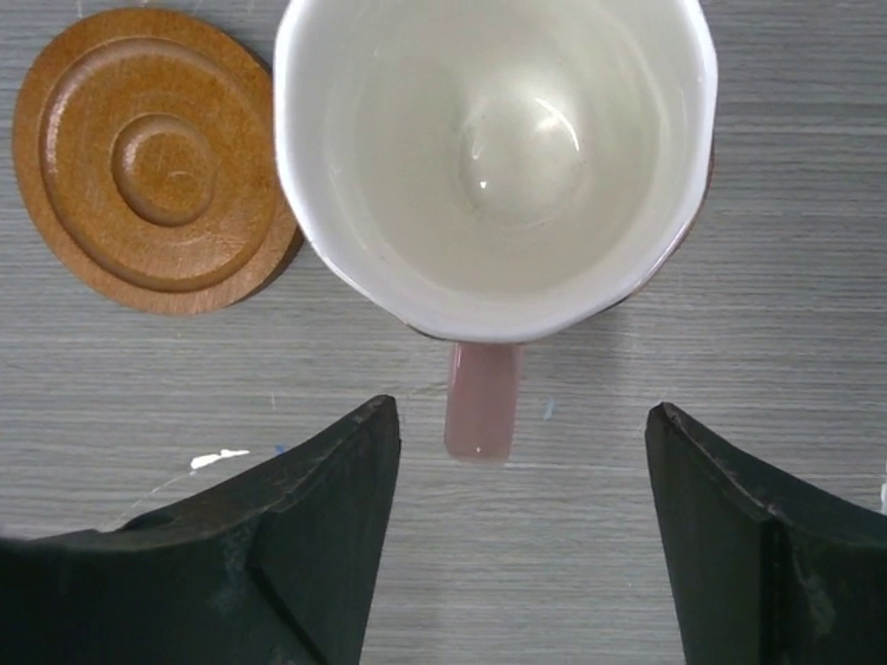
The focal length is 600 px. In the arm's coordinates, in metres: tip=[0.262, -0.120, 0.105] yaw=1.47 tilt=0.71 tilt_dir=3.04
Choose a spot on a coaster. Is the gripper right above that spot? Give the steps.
Coaster: at (162, 218)
Going straight down, the gripper lands at: (526, 347)
Gap right in the image ≈ -0.138 m
Gap up in the image ≈ 0.052 m
Image right, in the arm's axes = (cos(yaw), sin(yaw)) = (cos(1.47), sin(1.47)) = (0.101, 0.995)
Image up, in the arm's axes = (-sin(yaw), cos(yaw)) = (-0.995, 0.101)
Move = gap right * image right + gap up * image up = -0.138 * (0.101, 0.995) + 0.052 * (-0.995, 0.101) = (-0.066, -0.132) m
New position = tip + move = (0.262, -0.120) + (-0.066, -0.132) = (0.196, -0.252) m
Length of the move = sqrt((-0.066)^2 + (-0.132)^2) = 0.148 m
Lined up (within 0.02 m)? 0.148 >= 0.02, so no
